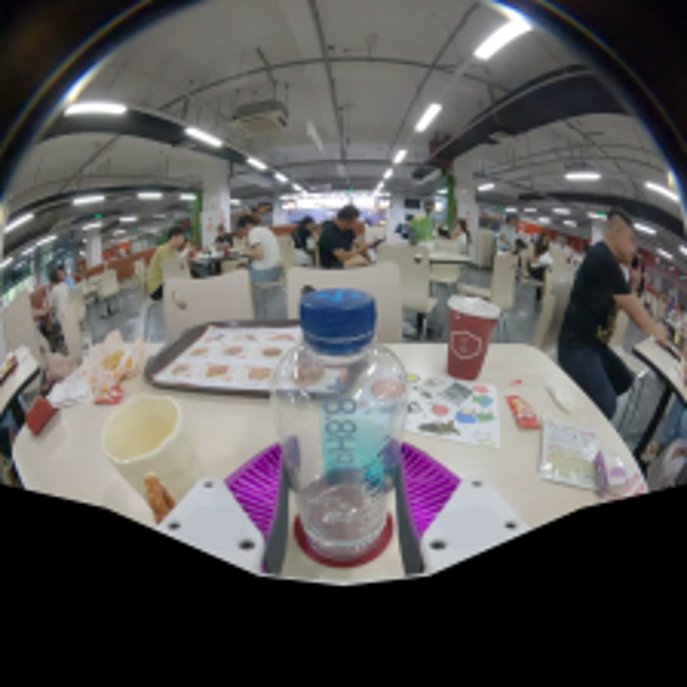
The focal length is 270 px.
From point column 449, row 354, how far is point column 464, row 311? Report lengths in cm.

8.3

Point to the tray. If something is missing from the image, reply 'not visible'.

column 222, row 363

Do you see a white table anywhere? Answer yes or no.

yes

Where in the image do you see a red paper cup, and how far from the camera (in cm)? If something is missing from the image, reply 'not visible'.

column 470, row 332, 37.9 cm

